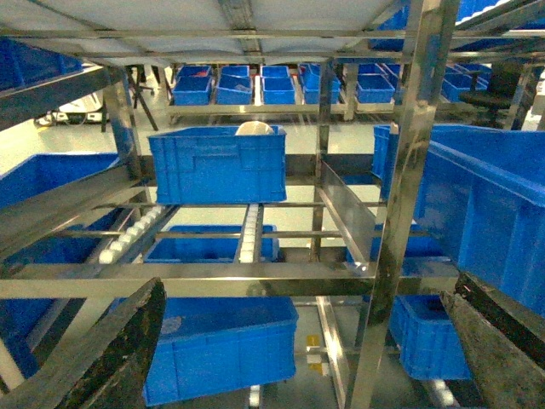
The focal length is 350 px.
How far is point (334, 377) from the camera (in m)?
0.947
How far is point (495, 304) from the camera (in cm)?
8.3
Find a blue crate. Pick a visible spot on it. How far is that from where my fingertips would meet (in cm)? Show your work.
Where the fingertips would meet: pixel (312, 290), depth ≈ 10.0 cm
Blue crate: pixel (205, 165), depth ≈ 79.3 cm
Ahead = object depth − fingertip depth = 79.3 − 10.0 = 69.3 cm
Right of the fingertips ≈ -18.6 cm
Down from the fingertips ≈ -13.1 cm
Straight-line distance = √(ahead² + right² + down²) = √(69.3² + (-18.6)² + (-13.1)²) = 72.9 cm
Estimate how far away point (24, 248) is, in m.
0.668
